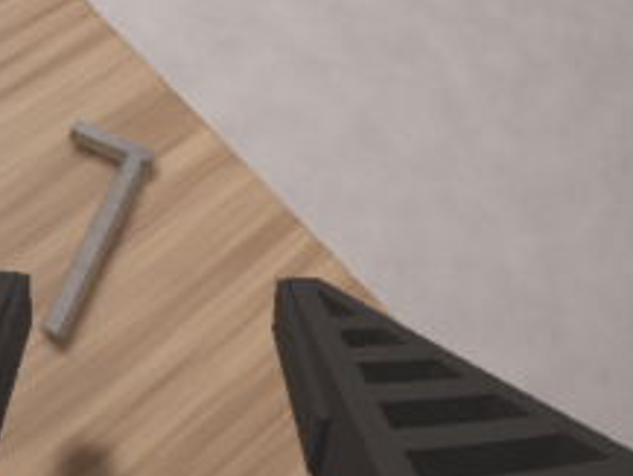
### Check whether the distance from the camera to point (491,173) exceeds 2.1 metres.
No.

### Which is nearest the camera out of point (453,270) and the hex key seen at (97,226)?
The hex key seen at (97,226).

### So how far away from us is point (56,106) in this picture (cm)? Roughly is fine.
Roughly 15 centimetres.

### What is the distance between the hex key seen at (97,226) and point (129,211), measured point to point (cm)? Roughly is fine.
Roughly 1 centimetre.

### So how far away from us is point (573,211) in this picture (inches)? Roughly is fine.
Roughly 41 inches.

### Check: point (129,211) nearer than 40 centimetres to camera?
Yes.

